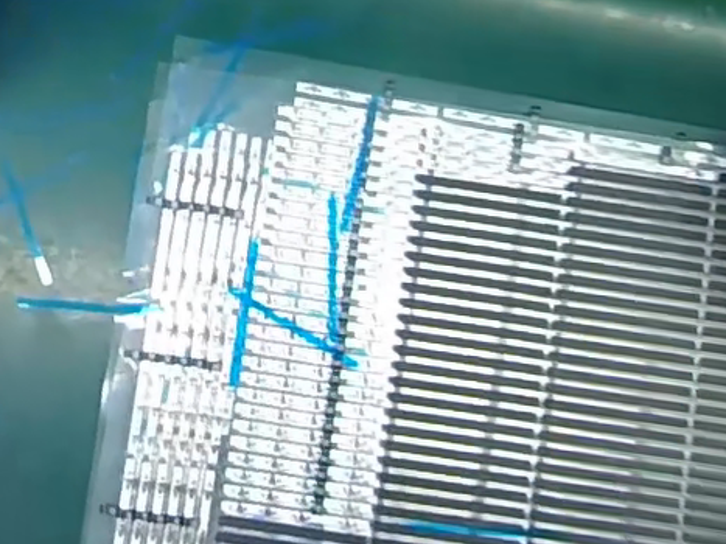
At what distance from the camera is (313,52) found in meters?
0.39

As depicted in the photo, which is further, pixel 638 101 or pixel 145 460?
pixel 638 101

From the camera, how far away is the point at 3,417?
37.0cm

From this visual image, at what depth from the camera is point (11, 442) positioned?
1.219 ft

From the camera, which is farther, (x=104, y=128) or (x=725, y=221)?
(x=725, y=221)

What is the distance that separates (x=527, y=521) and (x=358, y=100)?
186mm

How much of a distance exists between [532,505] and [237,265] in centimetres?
15.5

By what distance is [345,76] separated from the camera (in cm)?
39.0

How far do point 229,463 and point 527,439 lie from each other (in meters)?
0.12

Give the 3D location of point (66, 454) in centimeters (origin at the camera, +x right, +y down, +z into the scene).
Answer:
(-12.3, 7.6, 37.5)

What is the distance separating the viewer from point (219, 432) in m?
0.37

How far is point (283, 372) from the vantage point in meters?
0.38

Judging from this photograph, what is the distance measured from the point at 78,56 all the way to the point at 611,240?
0.23 metres

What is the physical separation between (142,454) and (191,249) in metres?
0.09

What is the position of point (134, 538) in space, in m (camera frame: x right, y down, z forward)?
(-0.092, 0.107, 0.366)

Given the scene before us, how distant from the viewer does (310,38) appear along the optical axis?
1.284 ft

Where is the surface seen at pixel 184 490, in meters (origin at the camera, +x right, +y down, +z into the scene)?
(-0.072, 0.088, 0.370)

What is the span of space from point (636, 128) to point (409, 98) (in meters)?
0.10

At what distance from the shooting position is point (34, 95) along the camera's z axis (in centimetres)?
36.6

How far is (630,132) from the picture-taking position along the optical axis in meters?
0.41

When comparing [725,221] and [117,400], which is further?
[725,221]
